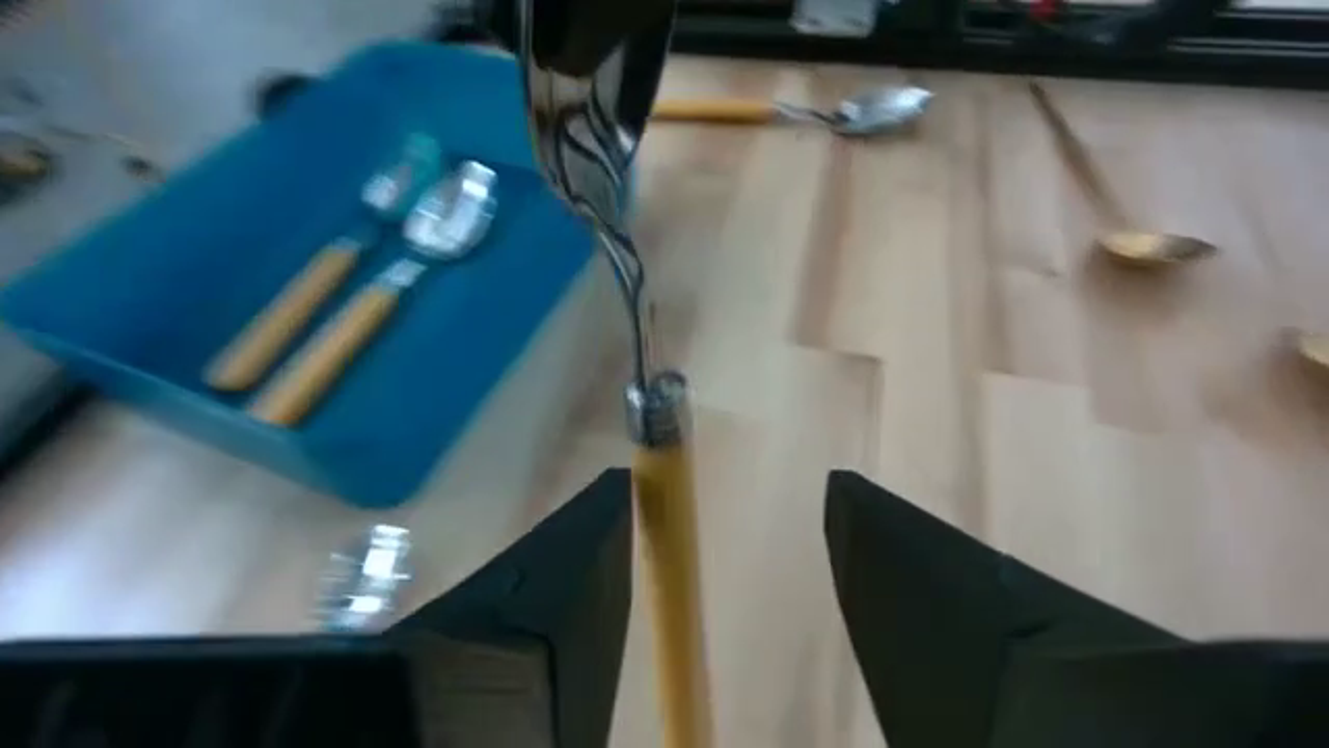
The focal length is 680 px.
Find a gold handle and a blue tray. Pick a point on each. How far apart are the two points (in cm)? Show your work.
Gold handle: pixel (241, 364), depth ≈ 31.9 cm
Blue tray: pixel (146, 294), depth ≈ 31.8 cm
Offset across the image ≈ 5.7 cm
Depth offset = 31.9 − 31.8 = 0.1 cm
Distance = √(offset across the image² + depth offset²) = √(5.7² + 0.1²) = 5.7 cm
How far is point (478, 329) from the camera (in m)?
0.278
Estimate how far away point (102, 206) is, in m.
1.980
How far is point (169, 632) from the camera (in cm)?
24.6
